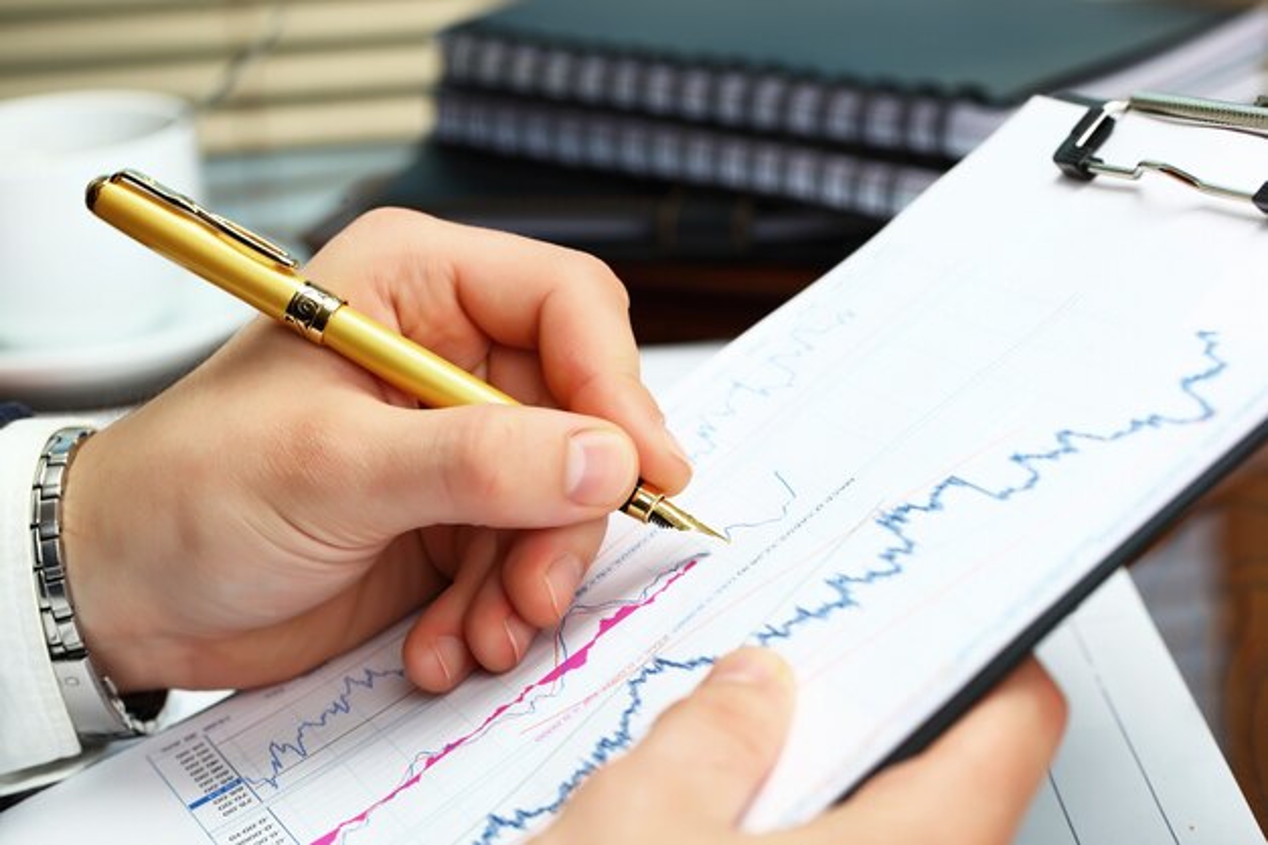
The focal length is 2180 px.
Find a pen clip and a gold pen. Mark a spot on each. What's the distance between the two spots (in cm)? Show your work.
Pen clip: at (207, 217), depth ≈ 41.4 cm
Gold pen: at (312, 304), depth ≈ 41.0 cm
Gap across the image ≈ 2.7 cm
Depth gap = 41.4 - 41.0 = 0.4 cm
Distance = √(gap across the image² + depth gap²) = √(2.7² + 0.4²) = 2.7 cm
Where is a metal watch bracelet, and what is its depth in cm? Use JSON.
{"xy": [59, 606], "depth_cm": 42.6}
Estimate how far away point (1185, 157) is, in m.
0.42
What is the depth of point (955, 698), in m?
0.34
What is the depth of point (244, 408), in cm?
41.1
